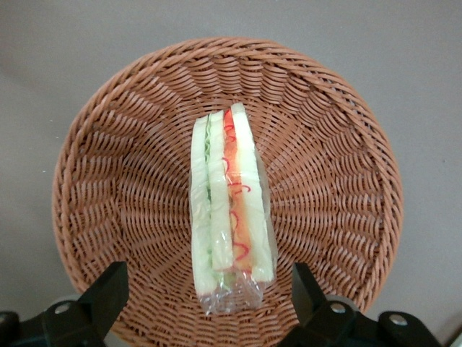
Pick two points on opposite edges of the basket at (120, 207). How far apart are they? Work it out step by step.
True size ≈ 28.6 cm
Opposite edges: (53, 191), (401, 191)
Size in the image = 401 - 53 = 348 px
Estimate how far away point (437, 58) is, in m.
0.262
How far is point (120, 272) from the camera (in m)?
0.139
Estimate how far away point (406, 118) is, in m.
0.271
